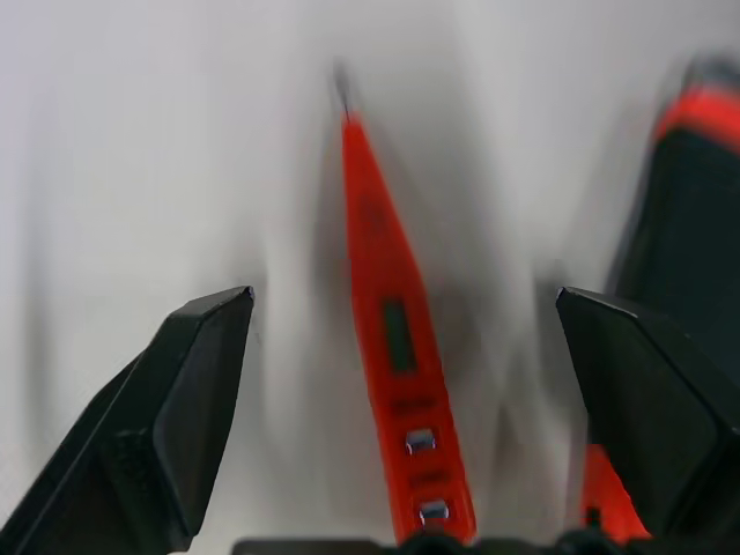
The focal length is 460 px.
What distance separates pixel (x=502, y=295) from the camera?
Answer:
10.5 centimetres.
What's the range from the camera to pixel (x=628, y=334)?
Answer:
Around 7.6 centimetres.
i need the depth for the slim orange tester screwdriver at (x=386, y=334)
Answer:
About 9.9 centimetres.
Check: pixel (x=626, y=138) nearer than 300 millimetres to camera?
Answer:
yes
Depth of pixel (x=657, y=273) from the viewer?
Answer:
Roughly 10.0 centimetres.
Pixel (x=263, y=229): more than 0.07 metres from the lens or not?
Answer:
yes
